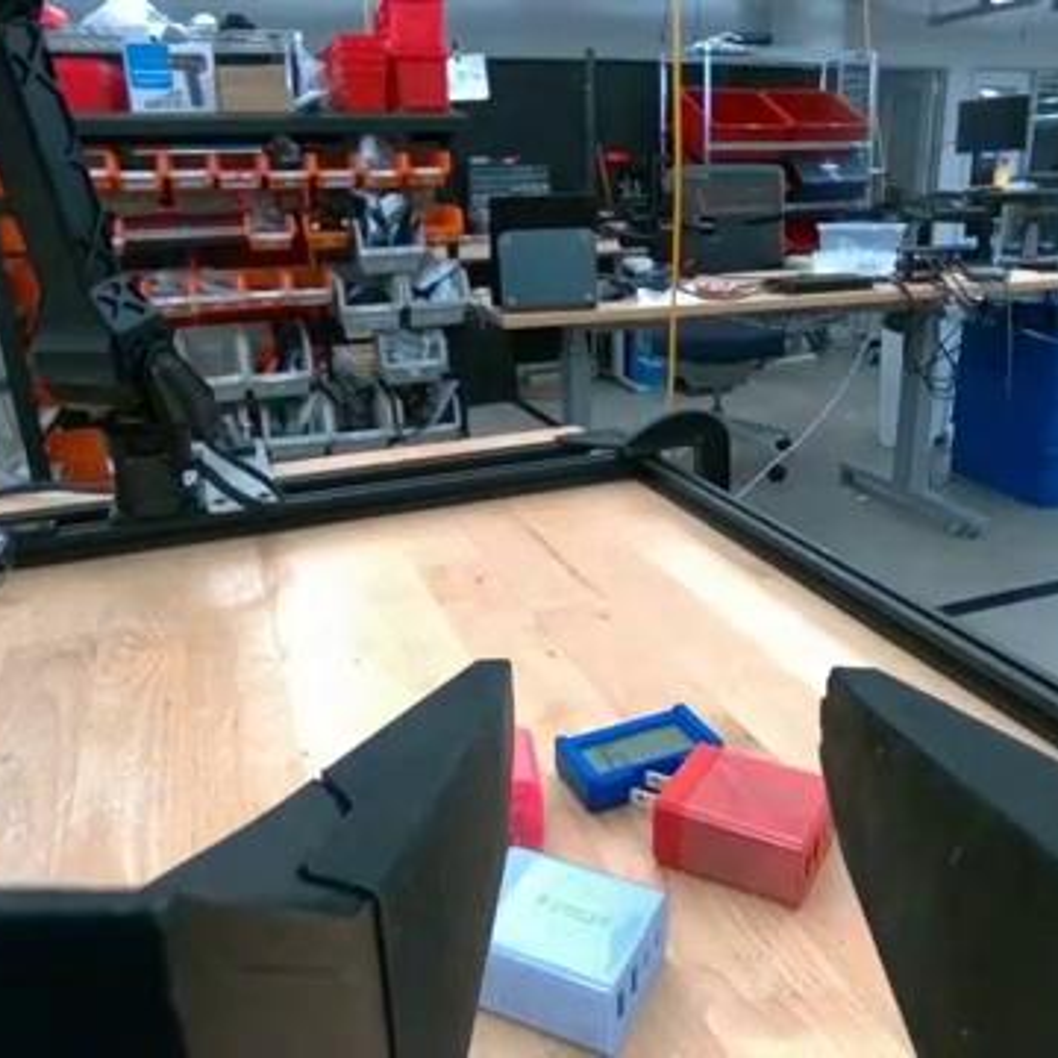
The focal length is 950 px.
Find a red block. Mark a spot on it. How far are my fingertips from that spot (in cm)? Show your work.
Where the fingertips would meet: at (666, 691), depth: about 10.9 cm
Red block: at (745, 818), depth: about 32.8 cm
Ahead = object depth - fingertip depth = 32.8 - 10.9 = 21.9 cm
Right of the fingertips: about 4.9 cm
Down from the fingertips: about 8.2 cm
Distance = sqrt(ahead^2 + right^2 + down^2) = sqrt(21.9^2 + 4.9^2 + 8.2^2) = 23.9 cm
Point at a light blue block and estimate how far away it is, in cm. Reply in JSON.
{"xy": [574, 941], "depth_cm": 27.7}
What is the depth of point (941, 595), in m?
2.378
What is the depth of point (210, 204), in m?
2.103
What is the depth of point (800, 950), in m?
0.305
